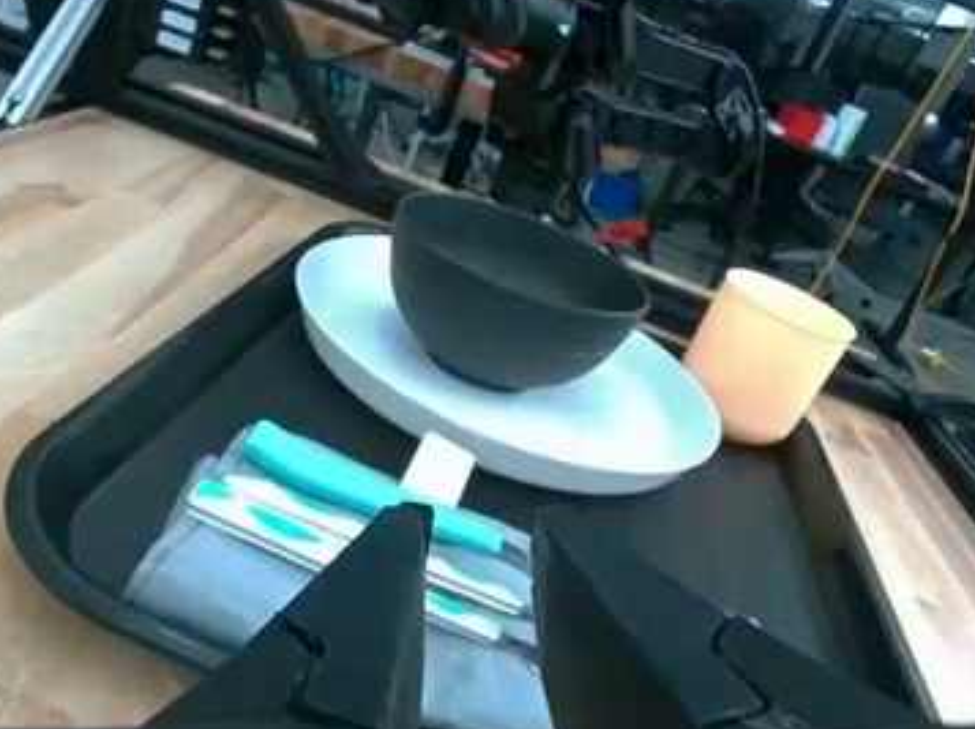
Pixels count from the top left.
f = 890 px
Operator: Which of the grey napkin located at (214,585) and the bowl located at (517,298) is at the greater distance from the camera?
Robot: the bowl
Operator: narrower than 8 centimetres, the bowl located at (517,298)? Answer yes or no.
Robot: no
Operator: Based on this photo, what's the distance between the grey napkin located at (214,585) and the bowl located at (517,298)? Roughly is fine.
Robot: about 21 centimetres
